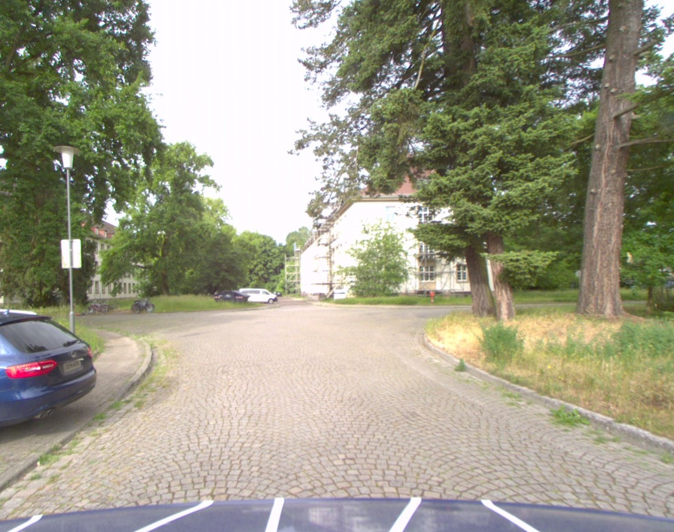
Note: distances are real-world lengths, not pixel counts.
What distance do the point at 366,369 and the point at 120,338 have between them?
1057 centimetres

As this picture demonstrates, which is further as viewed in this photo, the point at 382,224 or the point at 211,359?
the point at 382,224

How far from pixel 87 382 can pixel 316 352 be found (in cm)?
649

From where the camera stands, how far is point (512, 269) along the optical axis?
39.5 feet

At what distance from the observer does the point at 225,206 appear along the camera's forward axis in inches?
3082

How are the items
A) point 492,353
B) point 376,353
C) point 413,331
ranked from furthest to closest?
point 413,331 → point 376,353 → point 492,353

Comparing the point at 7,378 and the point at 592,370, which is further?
the point at 592,370

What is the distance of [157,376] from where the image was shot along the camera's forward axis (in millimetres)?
7985

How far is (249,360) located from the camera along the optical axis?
947cm

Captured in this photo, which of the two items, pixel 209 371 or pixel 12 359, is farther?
pixel 209 371

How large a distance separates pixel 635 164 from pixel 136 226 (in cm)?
5178

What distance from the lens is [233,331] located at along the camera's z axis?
52.4ft

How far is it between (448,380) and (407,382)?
931mm

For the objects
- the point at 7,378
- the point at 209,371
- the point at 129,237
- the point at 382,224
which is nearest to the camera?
the point at 7,378

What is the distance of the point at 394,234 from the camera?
43.0m

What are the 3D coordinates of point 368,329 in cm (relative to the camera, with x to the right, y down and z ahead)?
(116, 262, 1673)

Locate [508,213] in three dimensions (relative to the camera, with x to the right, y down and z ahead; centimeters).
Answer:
(447, -136, 1176)

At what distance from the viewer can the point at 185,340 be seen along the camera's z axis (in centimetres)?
1356

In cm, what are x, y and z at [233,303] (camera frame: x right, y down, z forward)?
(-1001, 355, 3712)

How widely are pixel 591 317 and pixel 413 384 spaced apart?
8041 mm

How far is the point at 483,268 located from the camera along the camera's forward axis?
49.4 ft

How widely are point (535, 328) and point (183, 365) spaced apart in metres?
9.22

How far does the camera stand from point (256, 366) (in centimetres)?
882
